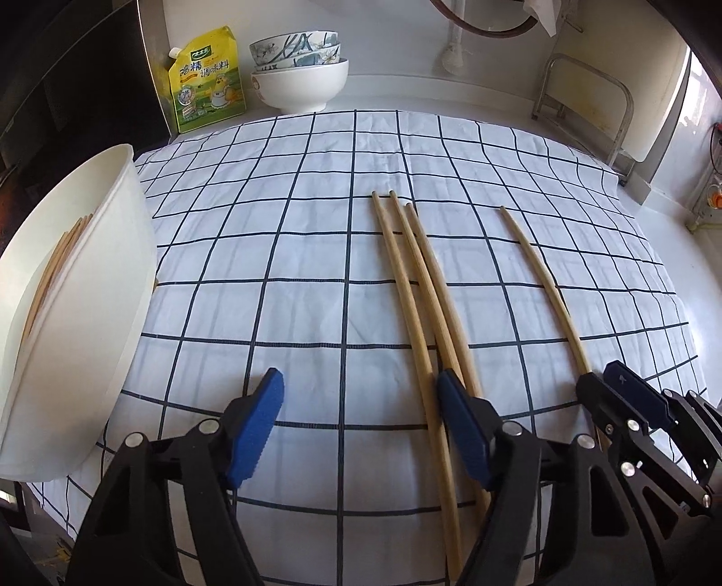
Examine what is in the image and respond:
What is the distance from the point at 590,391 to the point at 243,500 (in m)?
0.175

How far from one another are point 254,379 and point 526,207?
0.780 ft

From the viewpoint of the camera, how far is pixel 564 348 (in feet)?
0.416

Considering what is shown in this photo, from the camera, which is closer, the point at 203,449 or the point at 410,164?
the point at 203,449

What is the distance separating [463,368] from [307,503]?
92 millimetres

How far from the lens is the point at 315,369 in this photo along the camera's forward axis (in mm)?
123

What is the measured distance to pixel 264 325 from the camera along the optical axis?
13.6 cm

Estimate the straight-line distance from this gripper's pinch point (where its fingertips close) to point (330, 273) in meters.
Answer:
0.058

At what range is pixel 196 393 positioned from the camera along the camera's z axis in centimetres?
11.5

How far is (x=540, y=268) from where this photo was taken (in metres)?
0.155

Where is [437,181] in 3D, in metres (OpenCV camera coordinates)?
(0.064, -0.101, 0.208)

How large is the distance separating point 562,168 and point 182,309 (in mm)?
401

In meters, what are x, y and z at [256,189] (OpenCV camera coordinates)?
(-0.085, -0.092, 0.202)

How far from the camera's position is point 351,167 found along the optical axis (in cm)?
21.7

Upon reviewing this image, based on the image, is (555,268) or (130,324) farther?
(555,268)

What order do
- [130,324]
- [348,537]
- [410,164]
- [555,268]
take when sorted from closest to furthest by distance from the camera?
[348,537] → [130,324] → [555,268] → [410,164]

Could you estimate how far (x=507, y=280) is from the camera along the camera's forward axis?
0.500ft

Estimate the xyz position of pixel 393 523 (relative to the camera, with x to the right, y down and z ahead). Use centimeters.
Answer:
(1.3, 9.0, 8.6)

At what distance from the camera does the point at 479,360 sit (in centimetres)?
12.6

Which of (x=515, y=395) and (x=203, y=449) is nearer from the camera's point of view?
(x=203, y=449)

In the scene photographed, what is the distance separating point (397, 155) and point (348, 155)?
0.152 ft

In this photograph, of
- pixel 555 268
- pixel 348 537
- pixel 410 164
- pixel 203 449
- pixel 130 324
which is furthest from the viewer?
pixel 410 164

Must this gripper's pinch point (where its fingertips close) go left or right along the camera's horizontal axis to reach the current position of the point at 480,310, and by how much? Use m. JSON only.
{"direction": "right", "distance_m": 0.066}

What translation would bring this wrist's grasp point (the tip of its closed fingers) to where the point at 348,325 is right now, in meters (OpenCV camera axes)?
(-0.006, -0.023, 0.006)

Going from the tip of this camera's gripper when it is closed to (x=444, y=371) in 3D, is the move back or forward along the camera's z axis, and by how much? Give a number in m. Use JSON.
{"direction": "back", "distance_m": 0.020}

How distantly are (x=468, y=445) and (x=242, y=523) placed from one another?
3.89 inches

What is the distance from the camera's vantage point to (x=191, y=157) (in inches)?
9.73
